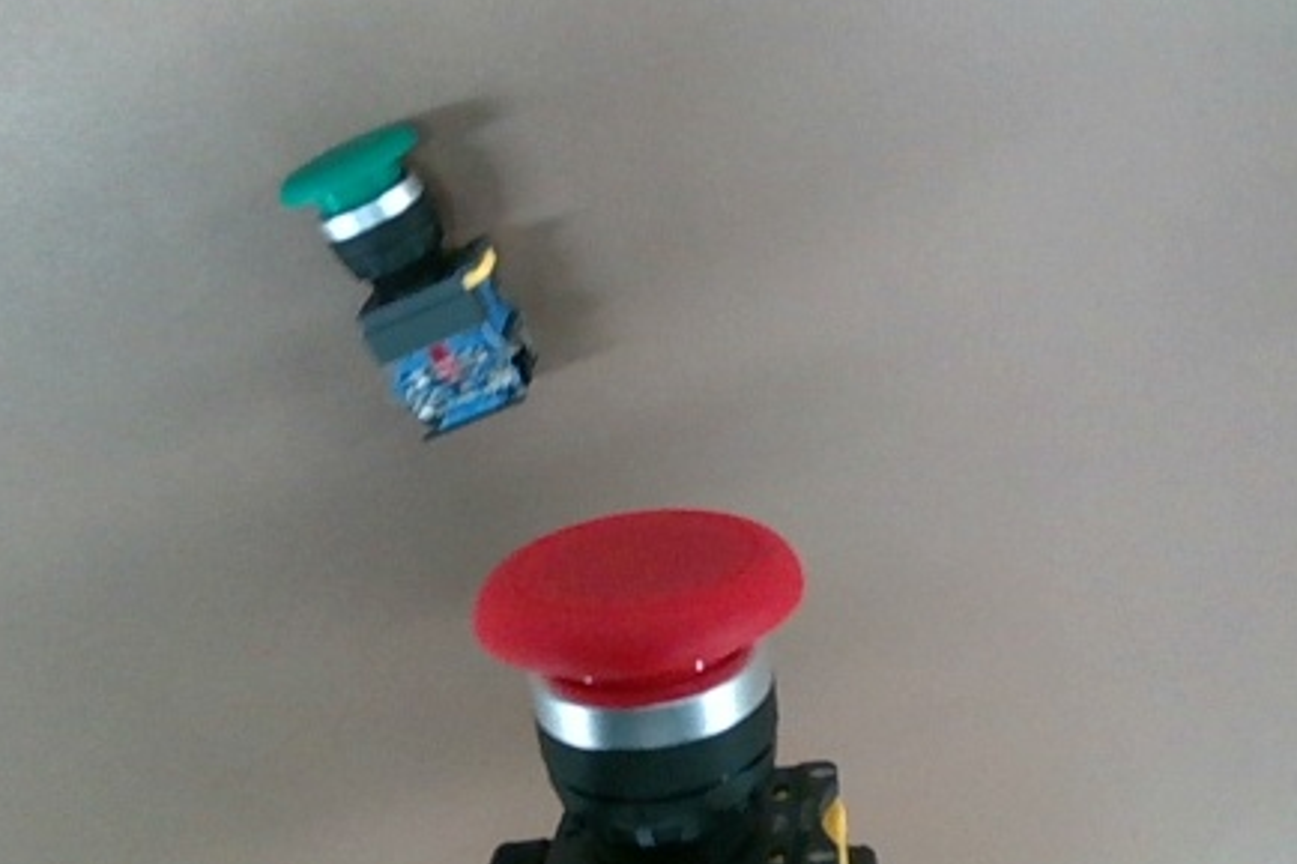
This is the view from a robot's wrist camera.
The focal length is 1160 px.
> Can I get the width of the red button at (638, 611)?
Looks like 39 millimeters.
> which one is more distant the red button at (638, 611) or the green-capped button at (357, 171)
The green-capped button, it's more distant.
